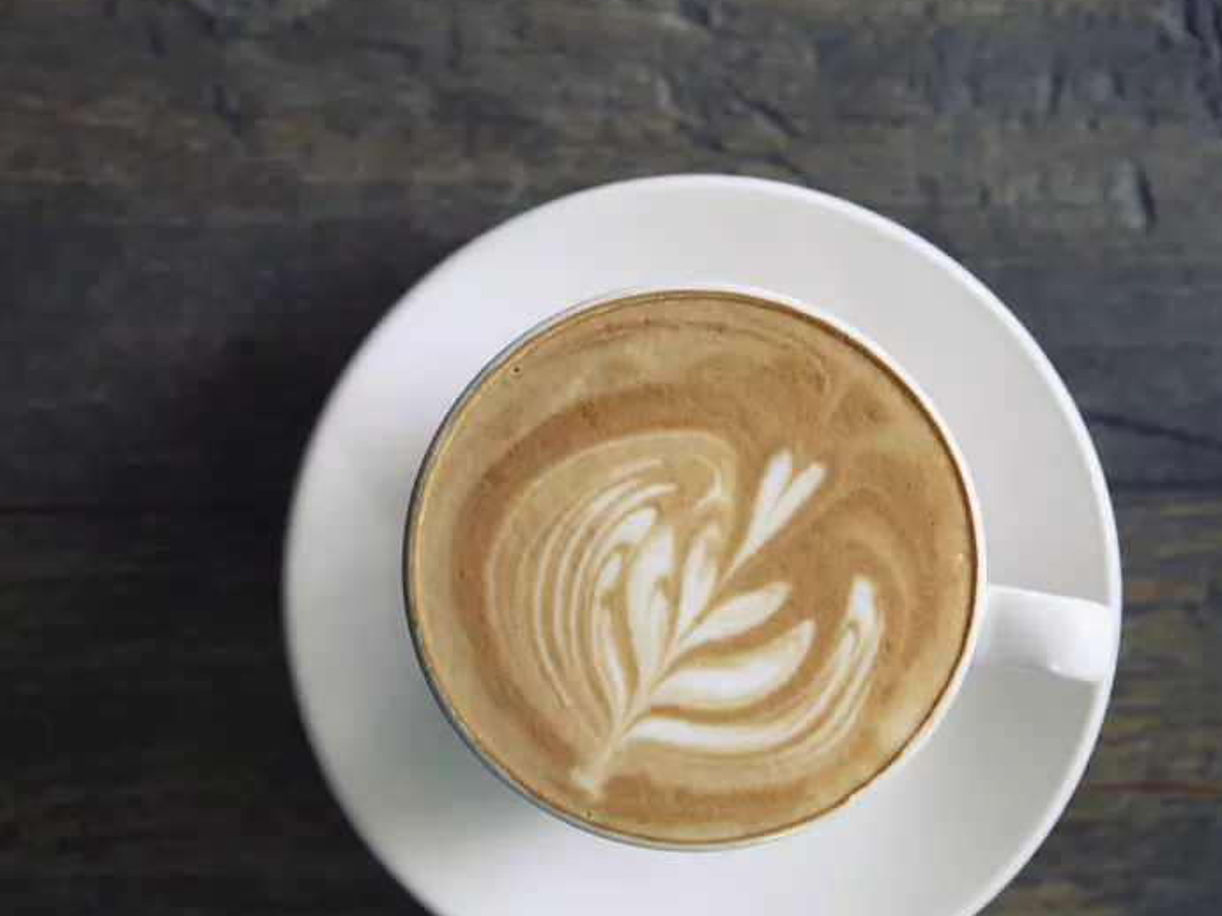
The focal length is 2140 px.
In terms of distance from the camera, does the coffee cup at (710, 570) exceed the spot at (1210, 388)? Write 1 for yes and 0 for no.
0

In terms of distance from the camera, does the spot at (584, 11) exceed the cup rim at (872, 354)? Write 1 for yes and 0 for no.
1

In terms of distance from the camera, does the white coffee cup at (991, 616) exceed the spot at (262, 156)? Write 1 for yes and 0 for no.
0

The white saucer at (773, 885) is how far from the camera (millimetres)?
391 mm.

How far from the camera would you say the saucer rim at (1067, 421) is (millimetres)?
387 mm.

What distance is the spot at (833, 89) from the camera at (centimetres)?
42.7 cm.

